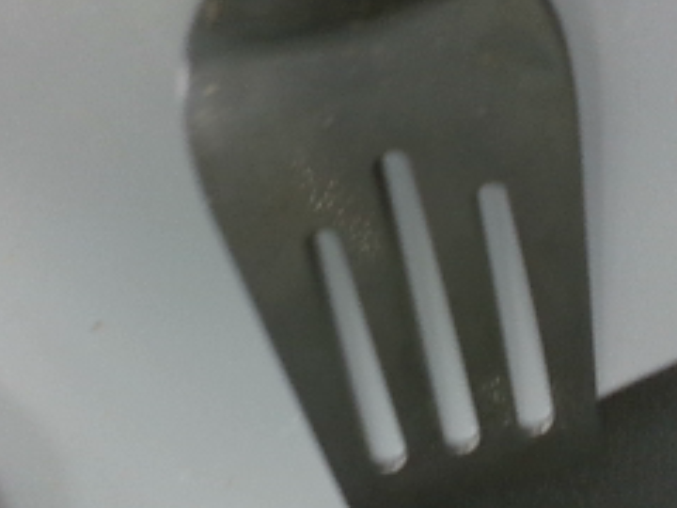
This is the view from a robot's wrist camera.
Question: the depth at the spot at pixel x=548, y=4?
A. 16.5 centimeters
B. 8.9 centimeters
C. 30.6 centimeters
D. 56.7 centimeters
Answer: B

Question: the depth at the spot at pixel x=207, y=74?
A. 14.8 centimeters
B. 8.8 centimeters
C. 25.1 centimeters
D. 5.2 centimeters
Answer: B

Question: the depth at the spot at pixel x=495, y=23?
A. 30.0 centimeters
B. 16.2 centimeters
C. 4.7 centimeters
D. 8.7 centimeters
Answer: D

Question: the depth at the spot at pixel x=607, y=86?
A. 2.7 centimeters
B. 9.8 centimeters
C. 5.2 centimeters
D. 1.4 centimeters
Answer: B

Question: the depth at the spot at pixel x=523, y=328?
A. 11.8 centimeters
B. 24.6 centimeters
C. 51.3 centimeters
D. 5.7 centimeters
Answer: A

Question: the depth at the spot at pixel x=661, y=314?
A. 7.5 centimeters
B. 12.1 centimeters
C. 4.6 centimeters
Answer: B

